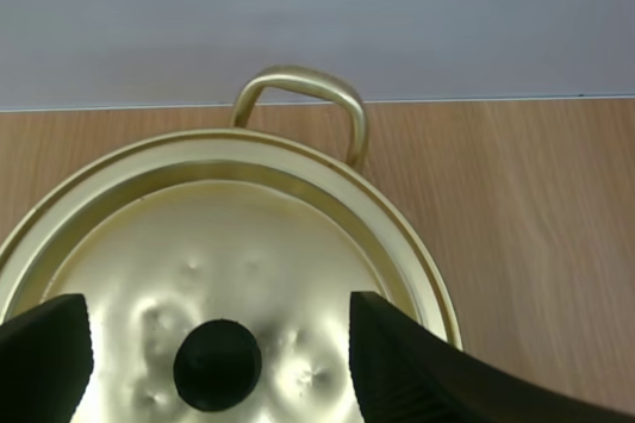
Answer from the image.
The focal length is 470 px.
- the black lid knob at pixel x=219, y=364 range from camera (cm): 14.6
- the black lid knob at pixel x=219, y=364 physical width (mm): 28
